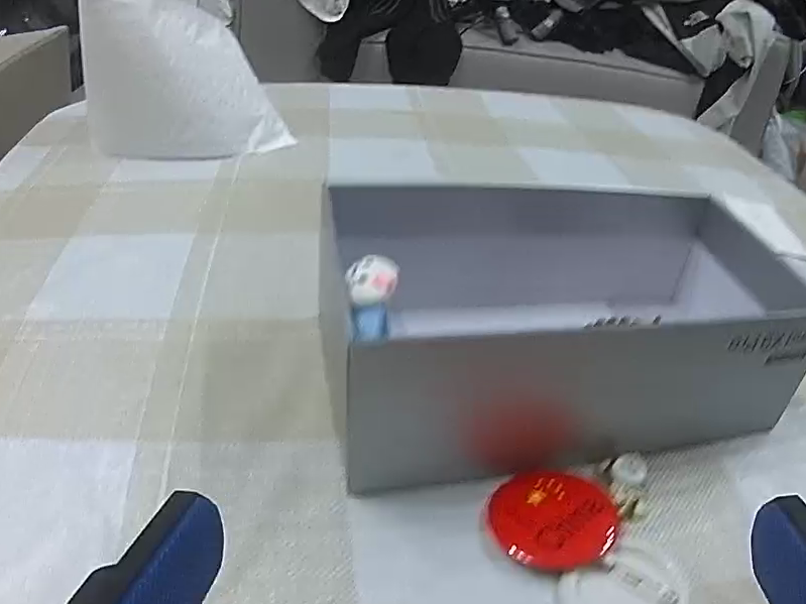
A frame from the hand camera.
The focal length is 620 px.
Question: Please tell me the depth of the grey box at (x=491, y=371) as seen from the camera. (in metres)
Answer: 0.172 metres

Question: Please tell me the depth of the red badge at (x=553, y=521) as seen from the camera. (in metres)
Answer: 0.185 metres

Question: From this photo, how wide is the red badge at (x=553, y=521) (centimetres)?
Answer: 4.1 centimetres

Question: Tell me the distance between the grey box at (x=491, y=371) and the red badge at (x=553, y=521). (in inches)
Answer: 2.1 inches

